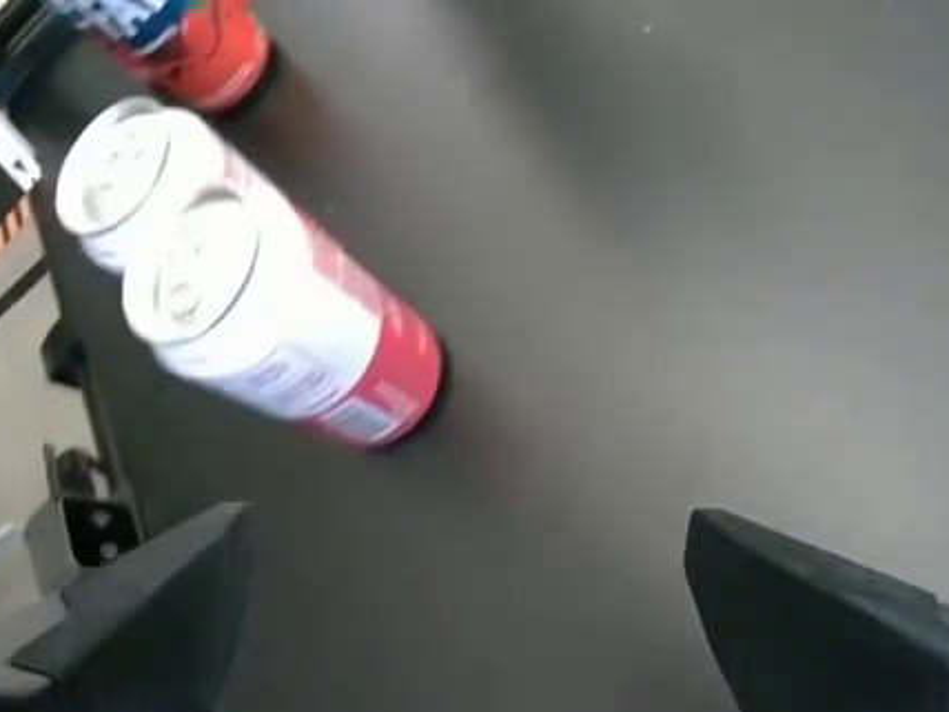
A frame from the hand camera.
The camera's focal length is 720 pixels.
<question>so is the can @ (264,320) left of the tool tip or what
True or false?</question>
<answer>true</answer>
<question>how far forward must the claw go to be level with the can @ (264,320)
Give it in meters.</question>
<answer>About 0.118 meters along the axis.</answer>
